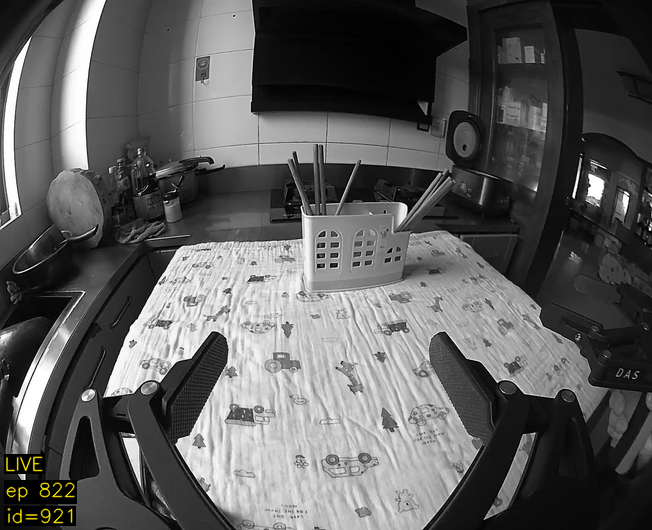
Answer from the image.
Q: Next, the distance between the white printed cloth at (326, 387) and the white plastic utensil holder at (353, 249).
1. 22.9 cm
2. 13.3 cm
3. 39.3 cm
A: 1. 22.9 cm
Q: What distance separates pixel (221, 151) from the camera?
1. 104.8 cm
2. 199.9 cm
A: 1. 104.8 cm
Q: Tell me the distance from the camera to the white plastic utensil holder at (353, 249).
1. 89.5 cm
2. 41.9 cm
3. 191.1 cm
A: 2. 41.9 cm
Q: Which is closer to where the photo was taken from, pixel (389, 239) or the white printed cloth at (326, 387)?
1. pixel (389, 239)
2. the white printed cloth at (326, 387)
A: 2. the white printed cloth at (326, 387)
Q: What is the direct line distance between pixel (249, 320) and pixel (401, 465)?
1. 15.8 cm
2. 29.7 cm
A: 2. 29.7 cm
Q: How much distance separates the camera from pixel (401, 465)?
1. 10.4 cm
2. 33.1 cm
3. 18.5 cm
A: 3. 18.5 cm
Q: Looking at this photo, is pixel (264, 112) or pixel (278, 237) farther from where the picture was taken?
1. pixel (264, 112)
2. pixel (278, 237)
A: 1. pixel (264, 112)
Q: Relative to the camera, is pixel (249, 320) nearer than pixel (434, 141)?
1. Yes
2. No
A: 1. Yes
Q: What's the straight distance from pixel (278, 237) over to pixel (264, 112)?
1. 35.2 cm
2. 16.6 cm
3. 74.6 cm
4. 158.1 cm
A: 3. 74.6 cm
